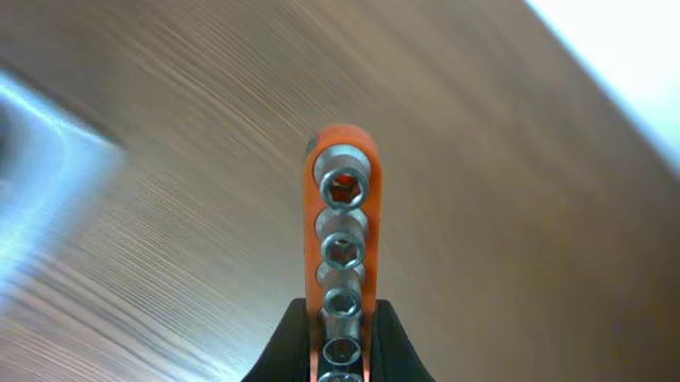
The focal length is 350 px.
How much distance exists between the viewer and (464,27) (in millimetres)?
303

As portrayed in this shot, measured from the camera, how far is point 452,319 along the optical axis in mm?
310

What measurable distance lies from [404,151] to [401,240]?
2.98 inches

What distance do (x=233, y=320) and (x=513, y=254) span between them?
25.8cm

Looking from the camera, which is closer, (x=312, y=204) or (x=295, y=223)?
(x=312, y=204)

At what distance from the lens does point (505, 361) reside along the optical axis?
32.8cm

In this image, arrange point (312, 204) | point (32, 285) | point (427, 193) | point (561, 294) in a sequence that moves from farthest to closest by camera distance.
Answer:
point (561, 294) > point (427, 193) > point (32, 285) > point (312, 204)

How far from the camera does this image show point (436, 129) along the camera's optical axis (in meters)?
0.30

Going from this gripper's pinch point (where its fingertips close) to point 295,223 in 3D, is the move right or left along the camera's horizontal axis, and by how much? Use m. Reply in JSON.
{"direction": "left", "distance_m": 0.032}

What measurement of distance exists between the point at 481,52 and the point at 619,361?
0.36m

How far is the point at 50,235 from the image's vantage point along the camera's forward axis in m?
0.23

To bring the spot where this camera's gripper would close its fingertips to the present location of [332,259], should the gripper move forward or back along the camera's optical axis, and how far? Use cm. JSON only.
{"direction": "back", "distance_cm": 2.3}

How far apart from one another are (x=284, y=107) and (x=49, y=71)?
0.502 ft

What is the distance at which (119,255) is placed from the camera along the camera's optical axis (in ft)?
0.78

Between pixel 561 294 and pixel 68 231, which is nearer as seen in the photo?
pixel 68 231

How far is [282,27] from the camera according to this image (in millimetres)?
260

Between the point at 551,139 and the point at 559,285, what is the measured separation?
0.15m

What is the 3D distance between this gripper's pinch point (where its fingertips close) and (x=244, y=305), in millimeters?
189

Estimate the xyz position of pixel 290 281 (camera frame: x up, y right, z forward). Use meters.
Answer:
(-0.072, -0.036, 0.270)

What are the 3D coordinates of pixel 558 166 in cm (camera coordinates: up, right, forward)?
(2.3, 21.6, 33.5)

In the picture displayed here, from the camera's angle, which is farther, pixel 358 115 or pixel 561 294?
pixel 561 294

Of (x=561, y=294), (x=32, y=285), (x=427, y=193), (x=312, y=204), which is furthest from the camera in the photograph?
(x=561, y=294)

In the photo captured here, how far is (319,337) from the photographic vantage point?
0.07m

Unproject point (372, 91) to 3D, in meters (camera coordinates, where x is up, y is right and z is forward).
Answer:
(0.080, 0.029, 0.281)

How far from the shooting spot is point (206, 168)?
250mm

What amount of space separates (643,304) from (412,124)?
336 mm

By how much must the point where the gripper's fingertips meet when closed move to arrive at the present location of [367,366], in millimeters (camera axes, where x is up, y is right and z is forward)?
(4, 5, -35)
